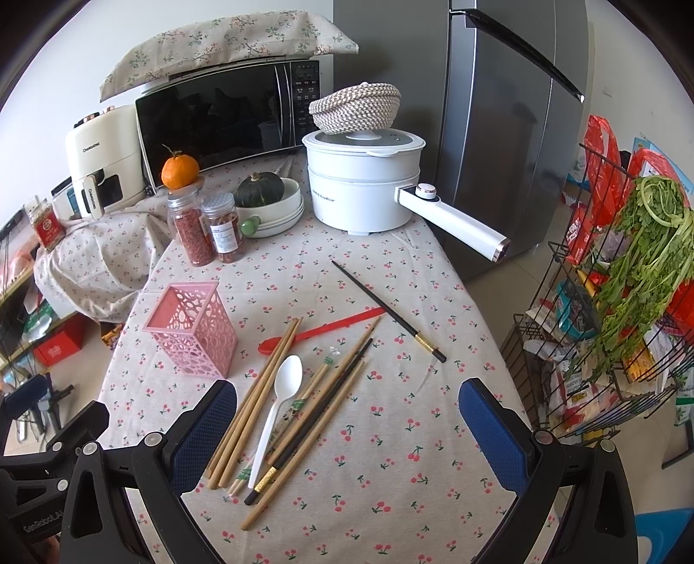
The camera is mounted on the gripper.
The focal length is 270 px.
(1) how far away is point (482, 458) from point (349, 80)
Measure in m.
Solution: Around 0.985 m.
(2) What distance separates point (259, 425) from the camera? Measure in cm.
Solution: Around 26.2 cm.
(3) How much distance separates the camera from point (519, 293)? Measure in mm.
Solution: Around 831 mm.
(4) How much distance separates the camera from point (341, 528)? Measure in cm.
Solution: Around 18.4 cm.
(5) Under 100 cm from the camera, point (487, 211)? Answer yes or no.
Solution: Yes.
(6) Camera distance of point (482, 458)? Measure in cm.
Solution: Around 22.4 cm.
